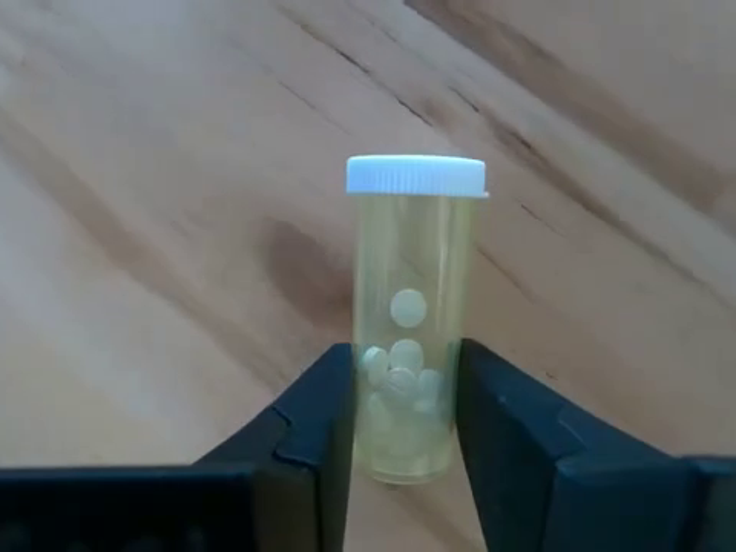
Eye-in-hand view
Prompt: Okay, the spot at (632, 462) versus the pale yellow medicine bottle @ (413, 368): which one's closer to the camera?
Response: The spot at (632, 462) is the nearer one.

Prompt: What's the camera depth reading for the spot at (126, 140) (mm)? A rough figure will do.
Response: The spot at (126, 140) sits about 136 millimetres away.

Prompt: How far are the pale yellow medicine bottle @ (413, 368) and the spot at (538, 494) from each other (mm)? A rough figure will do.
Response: roughly 38 millimetres

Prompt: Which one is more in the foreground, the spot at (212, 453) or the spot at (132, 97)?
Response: That's the spot at (212, 453).

